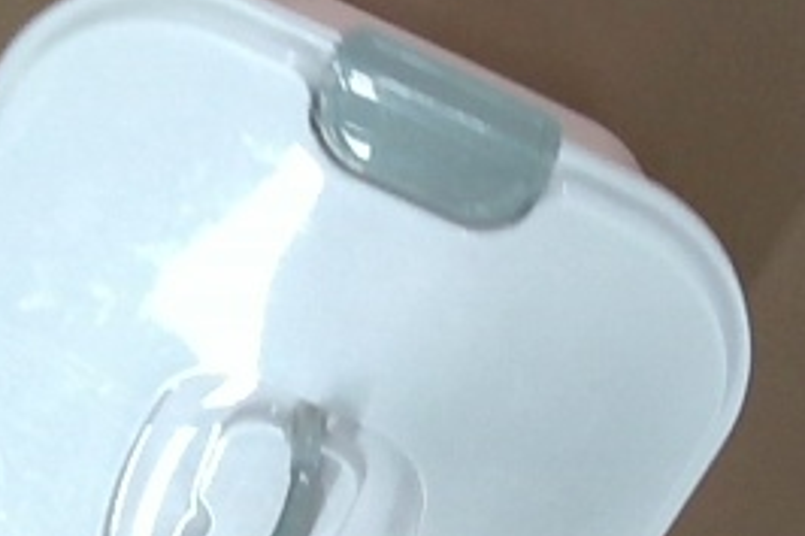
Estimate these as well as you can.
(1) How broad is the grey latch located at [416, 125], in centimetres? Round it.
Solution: roughly 4 cm
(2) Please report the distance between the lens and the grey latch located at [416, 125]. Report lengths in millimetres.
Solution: roughly 310 mm
